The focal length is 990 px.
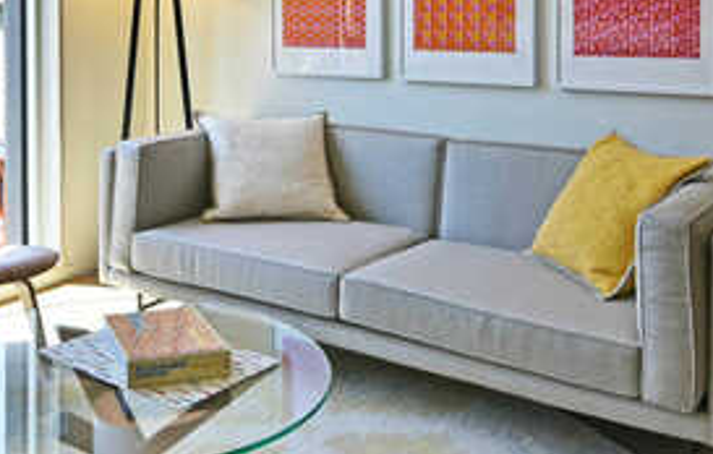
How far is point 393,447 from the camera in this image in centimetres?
287

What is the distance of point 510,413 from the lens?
3.13 metres

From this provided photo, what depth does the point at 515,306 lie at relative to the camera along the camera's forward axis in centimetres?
283

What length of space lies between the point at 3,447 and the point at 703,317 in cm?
165

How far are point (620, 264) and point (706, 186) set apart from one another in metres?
0.32

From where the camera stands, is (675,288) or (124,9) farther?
(124,9)

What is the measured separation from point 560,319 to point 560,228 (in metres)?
0.45

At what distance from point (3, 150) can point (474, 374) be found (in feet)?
7.56

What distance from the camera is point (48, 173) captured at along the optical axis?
421cm

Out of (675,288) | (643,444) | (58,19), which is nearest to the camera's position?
(675,288)

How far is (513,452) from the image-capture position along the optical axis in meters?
2.87

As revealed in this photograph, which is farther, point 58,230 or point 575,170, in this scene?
point 58,230

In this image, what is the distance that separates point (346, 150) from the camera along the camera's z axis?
3.83 metres

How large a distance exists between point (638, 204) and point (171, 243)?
1533 mm

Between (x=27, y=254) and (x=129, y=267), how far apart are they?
413 millimetres

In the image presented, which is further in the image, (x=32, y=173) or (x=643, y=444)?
(x=32, y=173)

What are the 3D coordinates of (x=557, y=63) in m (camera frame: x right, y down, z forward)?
(0.71, -0.59, 3.61)

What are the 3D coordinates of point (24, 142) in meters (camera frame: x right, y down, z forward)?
(-1.44, -0.36, 4.16)

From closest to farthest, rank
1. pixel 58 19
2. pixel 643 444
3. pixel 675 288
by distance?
1. pixel 675 288
2. pixel 643 444
3. pixel 58 19

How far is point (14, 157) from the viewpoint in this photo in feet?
13.6

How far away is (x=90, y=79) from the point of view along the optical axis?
4.28 meters

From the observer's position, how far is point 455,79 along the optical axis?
12.5 feet

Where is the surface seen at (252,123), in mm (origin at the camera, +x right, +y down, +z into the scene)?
(-409, -403, 3833)
